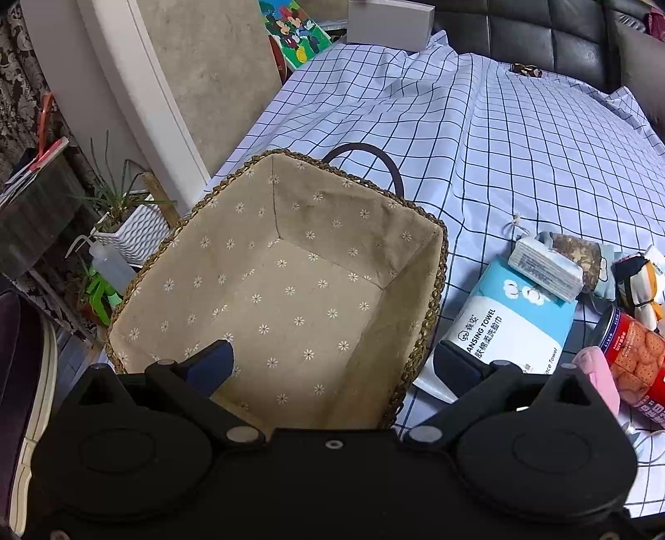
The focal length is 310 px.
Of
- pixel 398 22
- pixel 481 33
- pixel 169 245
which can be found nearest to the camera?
pixel 169 245

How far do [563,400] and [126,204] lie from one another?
68.9 cm

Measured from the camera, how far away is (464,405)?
0.221 feet

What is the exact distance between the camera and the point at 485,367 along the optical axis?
0.092 meters

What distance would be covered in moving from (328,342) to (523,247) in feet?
0.634

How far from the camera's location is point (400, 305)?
0.242 m

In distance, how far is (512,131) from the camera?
0.417 metres

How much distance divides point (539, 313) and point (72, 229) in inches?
39.98

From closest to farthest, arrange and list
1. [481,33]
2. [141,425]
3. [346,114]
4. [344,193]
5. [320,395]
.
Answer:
[141,425]
[320,395]
[344,193]
[346,114]
[481,33]

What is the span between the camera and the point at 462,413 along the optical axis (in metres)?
0.064

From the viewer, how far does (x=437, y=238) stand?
0.787ft

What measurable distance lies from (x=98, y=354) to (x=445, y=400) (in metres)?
1.050

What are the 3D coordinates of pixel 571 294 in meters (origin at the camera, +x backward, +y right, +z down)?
(-0.211, 0.203, 0.020)

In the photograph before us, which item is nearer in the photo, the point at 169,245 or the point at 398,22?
the point at 169,245

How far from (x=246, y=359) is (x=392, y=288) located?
145 millimetres

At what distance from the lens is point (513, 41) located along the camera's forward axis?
2.398 ft

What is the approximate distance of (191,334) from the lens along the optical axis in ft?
0.785

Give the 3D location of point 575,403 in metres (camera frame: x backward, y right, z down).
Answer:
(-0.063, 0.069, 0.038)

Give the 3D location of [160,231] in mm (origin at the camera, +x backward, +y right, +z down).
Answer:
(-560, -356, -80)

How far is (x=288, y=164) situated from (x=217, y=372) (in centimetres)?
20.4

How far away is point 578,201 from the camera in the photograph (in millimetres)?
317

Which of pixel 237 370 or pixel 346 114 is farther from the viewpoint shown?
pixel 346 114

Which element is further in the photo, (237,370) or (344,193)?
(344,193)
